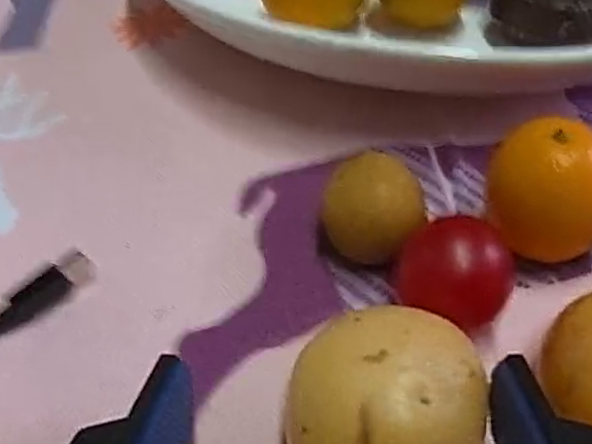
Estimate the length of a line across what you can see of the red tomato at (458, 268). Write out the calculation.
Actual size ≈ 2.7 cm
Endpoints: (403, 245), (511, 290)
Size in pixels = √((511 - 403)² + (290 - 245)²) = 117 px
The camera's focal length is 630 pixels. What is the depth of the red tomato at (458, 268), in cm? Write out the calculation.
Distance from the camera = focal length · actual size / size in pixels = 630 · 2.7 / 117 = 14.5 cm
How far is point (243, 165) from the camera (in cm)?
19.2
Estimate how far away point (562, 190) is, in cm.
14.8
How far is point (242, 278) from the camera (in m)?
0.165
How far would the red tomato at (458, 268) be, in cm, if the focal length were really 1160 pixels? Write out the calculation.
Distance from the camera = focal length · actual size / size in pixels = 1160 · 2.7 / 117 = 26.8 cm
